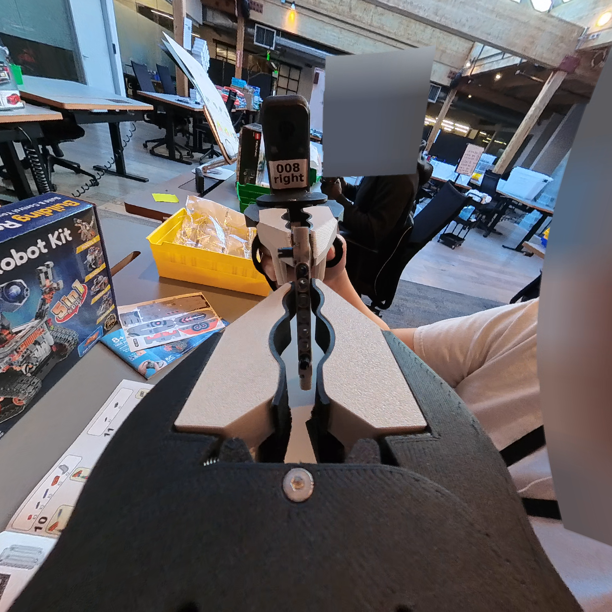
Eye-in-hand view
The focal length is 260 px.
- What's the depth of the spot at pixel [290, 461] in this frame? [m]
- The camera is 0.370 meters from the spot at pixel [290, 461].
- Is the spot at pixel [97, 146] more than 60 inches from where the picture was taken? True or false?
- true
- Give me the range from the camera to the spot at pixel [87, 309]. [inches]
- About 15.4 inches.
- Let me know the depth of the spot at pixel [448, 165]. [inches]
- I'd estimate 162.6 inches.
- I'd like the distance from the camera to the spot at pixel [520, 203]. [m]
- The camera is 4.458 meters from the spot at pixel [520, 203].
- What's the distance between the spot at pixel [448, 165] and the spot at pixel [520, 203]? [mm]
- About 1530 millimeters.
